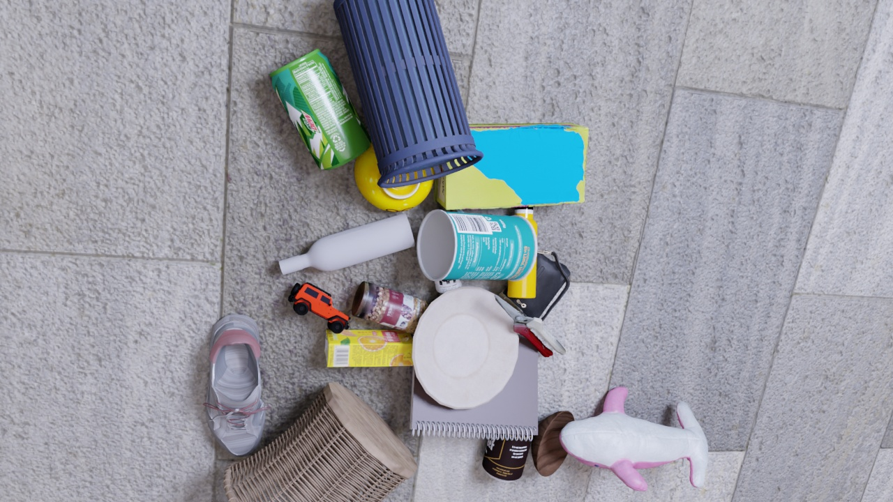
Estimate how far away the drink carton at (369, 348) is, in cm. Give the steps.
Edges: (325, 348), (411, 348)
True size ~ 13.4 cm
Size in the image = 411 - 325 = 86 px
Focal length ~ 640 px
Depth = focal length * true size / size in the image = 640 * 13.4 / 86 = 99.7 cm
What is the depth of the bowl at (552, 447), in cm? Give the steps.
Edges: (557, 411), (544, 476)
True size ~ 11.5 cm
Size in the image = sqrt((557 - 544)**2 + (476 - 411)**2) = 66 px
Depth = focal length * true size / size in the image = 640 * 11.5 / 66 = 111.5 cm
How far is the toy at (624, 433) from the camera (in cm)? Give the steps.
Edges: (560, 432), (707, 468)
True size ~ 26.6 cm
Size in the image = sqrt((707 - 560)**2 + (468 - 432)**2) = 151 px
Depth = focal length * true size / size in the image = 640 * 26.6 / 151 = 112.7 cm
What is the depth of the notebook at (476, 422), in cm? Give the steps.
Edges: (410, 393), (537, 393)
True size ~ 20.4 cm
Size in the image = 537 - 410 = 127 px
Depth = focal length * true size / size in the image = 640 * 20.4 / 127 = 102.8 cm
